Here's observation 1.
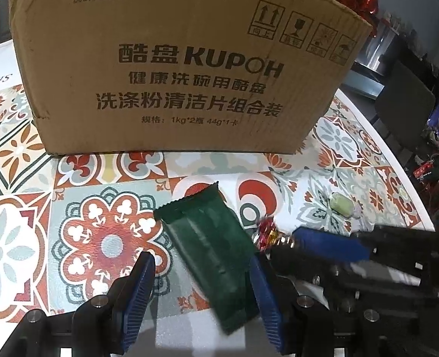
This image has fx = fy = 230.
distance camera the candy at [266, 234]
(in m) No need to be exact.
0.15
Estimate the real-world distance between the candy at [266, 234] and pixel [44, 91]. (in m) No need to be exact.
0.18
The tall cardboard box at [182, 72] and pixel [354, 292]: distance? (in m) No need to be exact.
0.15
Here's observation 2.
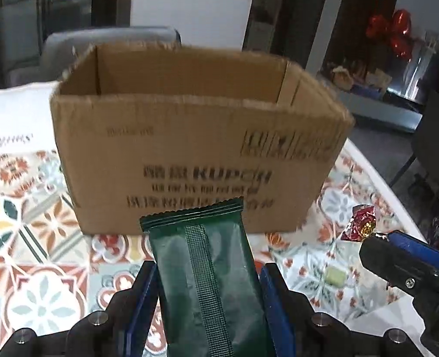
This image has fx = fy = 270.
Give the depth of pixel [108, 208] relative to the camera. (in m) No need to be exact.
0.22
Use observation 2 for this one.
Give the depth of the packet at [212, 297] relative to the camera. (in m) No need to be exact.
0.11
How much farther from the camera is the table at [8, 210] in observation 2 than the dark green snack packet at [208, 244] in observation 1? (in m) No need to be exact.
0.10
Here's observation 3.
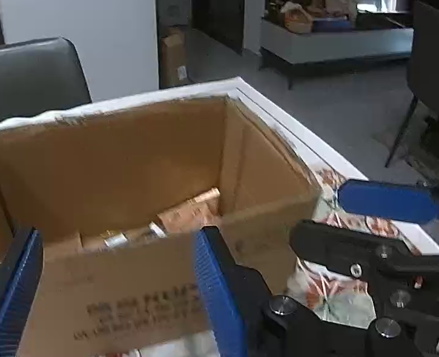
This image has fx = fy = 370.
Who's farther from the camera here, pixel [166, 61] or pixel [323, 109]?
pixel [323, 109]
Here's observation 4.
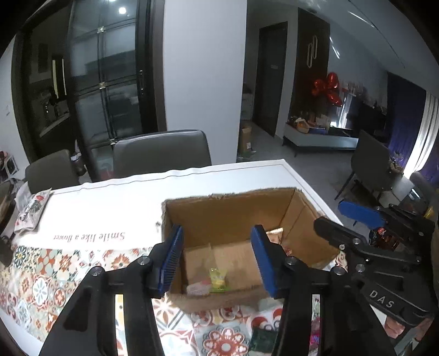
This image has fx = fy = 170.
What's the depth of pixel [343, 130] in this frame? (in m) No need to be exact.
2.32
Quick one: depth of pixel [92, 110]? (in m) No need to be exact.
1.00
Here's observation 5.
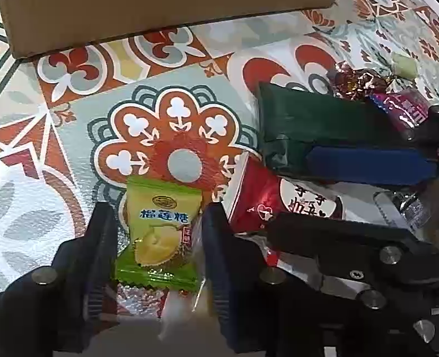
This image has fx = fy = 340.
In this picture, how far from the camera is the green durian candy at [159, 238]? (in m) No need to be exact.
0.12
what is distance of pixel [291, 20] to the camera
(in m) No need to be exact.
0.21
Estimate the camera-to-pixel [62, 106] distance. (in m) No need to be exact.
0.14
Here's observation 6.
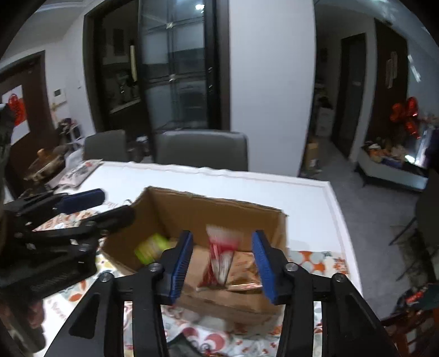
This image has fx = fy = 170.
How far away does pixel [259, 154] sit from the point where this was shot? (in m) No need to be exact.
1.37
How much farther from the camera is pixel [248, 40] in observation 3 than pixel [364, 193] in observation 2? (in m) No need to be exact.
2.37
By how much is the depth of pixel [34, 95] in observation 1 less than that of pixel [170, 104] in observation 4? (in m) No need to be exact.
0.98
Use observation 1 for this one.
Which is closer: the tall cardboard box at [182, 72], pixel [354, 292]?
pixel [354, 292]
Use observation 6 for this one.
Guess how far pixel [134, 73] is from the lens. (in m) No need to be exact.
2.55
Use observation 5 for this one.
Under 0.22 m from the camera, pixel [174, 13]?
Yes
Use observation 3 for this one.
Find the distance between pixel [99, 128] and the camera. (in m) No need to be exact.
0.30
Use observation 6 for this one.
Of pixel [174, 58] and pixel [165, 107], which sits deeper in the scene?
pixel [165, 107]
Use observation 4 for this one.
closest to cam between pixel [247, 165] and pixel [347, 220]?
pixel [247, 165]
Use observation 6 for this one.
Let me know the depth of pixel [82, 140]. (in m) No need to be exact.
1.57
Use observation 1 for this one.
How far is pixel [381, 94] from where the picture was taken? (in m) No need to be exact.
1.19
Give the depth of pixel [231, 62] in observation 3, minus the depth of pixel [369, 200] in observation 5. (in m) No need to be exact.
2.56
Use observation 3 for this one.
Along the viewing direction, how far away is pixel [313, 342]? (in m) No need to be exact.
0.08
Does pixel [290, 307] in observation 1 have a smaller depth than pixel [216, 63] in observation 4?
Yes
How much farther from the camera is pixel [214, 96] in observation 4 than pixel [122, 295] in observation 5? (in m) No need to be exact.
1.02
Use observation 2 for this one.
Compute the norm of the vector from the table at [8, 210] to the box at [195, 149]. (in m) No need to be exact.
0.24
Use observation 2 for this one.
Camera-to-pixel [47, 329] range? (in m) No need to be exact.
0.16
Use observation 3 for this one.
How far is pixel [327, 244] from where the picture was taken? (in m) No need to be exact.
0.15
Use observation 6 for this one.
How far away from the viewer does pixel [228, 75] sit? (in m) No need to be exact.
1.06
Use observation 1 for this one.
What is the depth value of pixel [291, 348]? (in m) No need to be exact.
0.06
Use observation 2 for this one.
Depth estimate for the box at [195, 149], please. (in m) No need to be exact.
0.19
